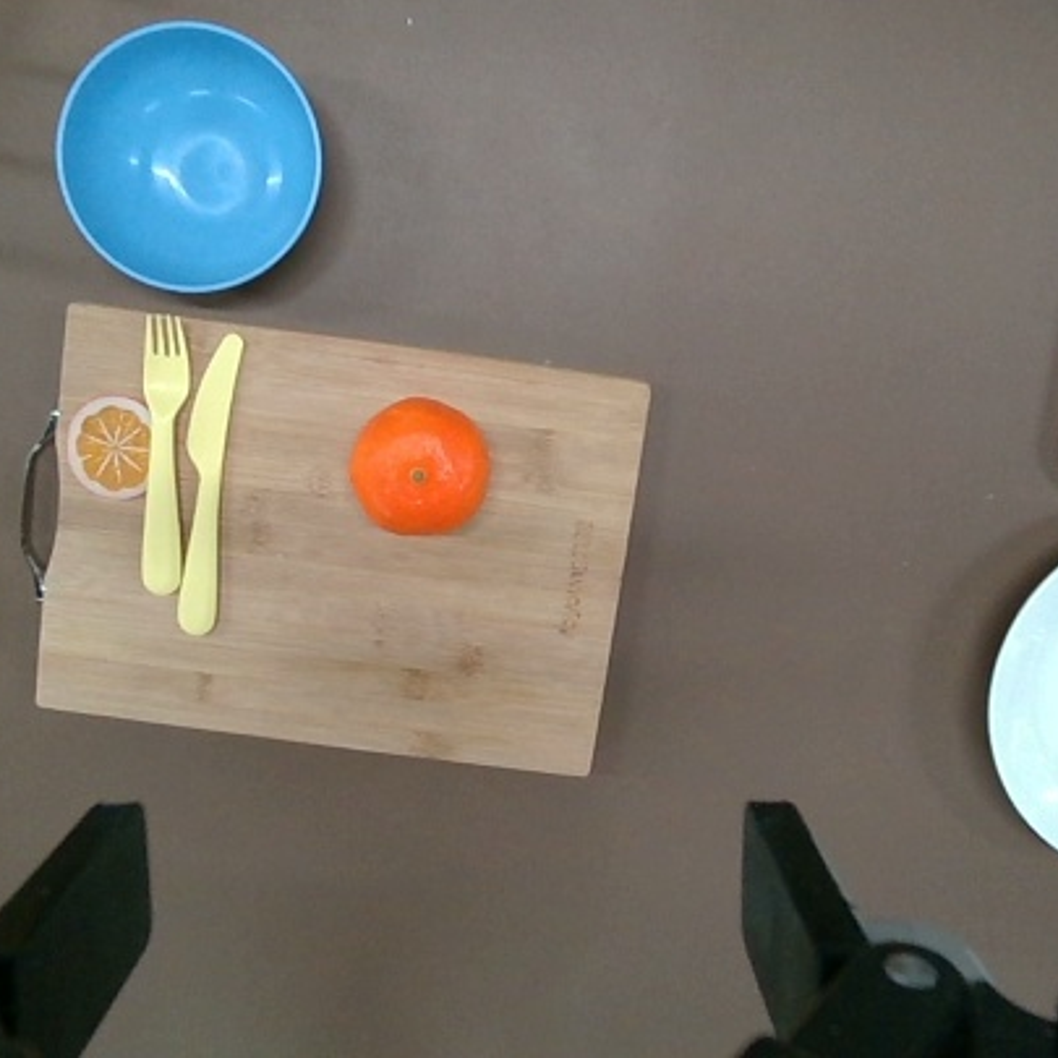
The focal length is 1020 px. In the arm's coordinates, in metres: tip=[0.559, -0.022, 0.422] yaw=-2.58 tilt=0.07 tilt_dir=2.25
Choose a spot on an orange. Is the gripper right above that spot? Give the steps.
Orange: at (419, 468)
Going straight down, the gripper lands at: (488, 435)
Error right in the image ~ -0.034 m
Error up in the image ~ -0.008 m
Image right, in the arm's axes = (cos(yaw), sin(yaw)) = (cos(-2.58), sin(-2.58)) = (-0.846, -0.533)
Image up, in the arm's axes = (-sin(yaw), cos(yaw)) = (0.533, -0.846)
Move = error right * image right + error up * image up = -0.034 * (-0.846, -0.533) + (-0.008) * (0.533, -0.846) = (0.025, 0.025) m
Goal = tip + move = (0.559, -0.022) + (0.025, 0.025) = (0.584, 0.003) m
Distance to move = sqrt(0.025**2 + 0.025**2) = 0.035 m
Lined up (within 0.02 m)? 0.035 >= 0.02, so no
